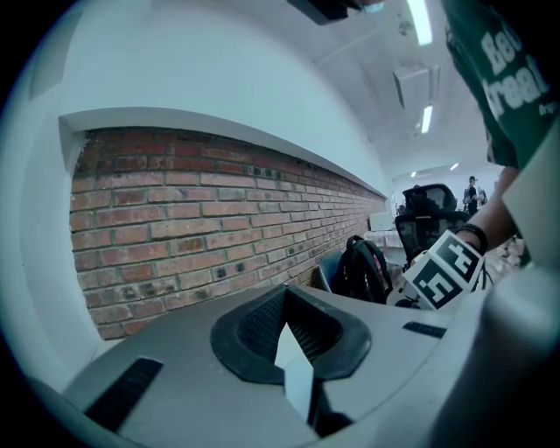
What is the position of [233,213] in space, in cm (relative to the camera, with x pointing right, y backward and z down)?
(-19.6, -50.2, -3.6)

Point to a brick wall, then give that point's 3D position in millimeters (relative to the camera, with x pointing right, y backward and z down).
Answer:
(218, 220), at (-239, -460, -11)

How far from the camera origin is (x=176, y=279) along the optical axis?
342 millimetres

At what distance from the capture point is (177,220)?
1.200 ft

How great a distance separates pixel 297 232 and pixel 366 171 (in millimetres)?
1501

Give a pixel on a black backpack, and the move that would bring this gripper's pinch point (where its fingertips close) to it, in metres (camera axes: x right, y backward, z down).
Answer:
[367,268], offset (0.405, -0.451, 0.166)

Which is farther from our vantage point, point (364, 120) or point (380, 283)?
point (364, 120)

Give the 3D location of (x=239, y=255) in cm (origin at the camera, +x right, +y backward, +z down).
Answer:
(-17.2, -50.0, 13.0)

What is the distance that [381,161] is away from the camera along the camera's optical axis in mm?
3349

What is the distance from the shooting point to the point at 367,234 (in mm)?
1572

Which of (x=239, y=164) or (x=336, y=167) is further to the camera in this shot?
(x=336, y=167)

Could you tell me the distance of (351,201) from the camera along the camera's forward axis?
1.368m

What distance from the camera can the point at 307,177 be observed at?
0.854 m

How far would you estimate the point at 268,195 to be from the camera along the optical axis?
62.5 centimetres

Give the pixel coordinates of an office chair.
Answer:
(429, 213)

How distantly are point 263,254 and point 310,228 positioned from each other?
0.365m

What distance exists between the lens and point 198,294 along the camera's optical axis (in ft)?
1.247

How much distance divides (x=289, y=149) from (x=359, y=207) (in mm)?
1337

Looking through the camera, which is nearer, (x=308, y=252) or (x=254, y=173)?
(x=254, y=173)

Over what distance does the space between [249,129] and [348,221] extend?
1.193 m
